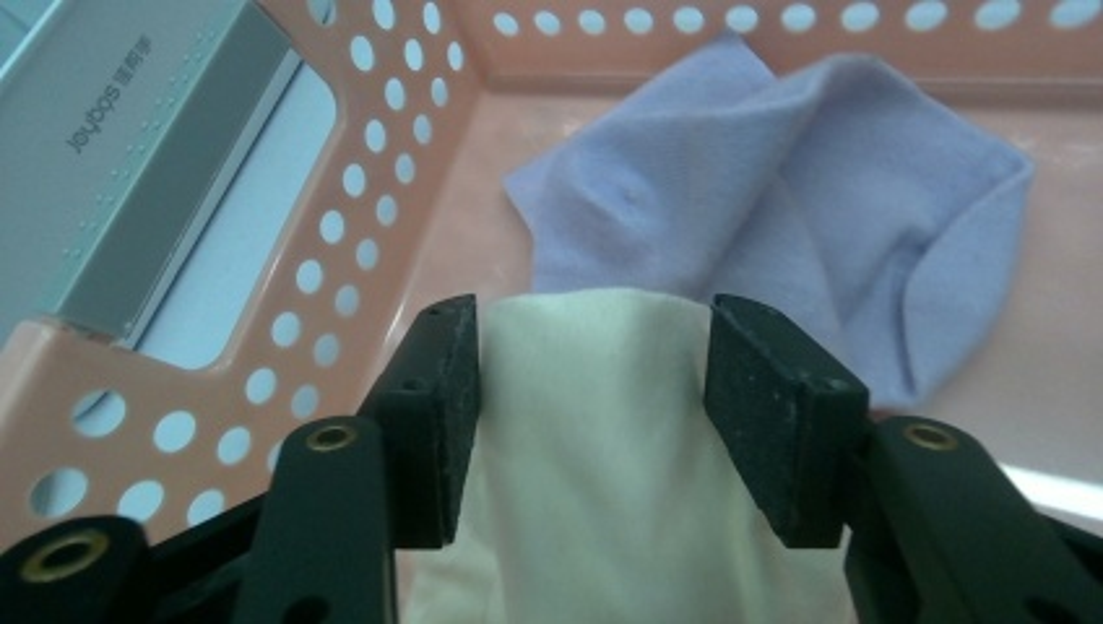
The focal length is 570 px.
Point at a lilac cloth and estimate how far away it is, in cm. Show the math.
Location: (802, 191)
Opposite edges: (580, 131), (1011, 279)
Size in the image = √((1011 - 580)² + (279 - 131)²) = 456 px
Physical size ≈ 10.2 cm
Distance from the camera = focal length × physical size / size in the image = 570 × 10.2 / 456 = 12.8 cm
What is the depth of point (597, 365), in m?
0.112
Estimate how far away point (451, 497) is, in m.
0.075
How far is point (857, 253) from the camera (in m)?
0.132
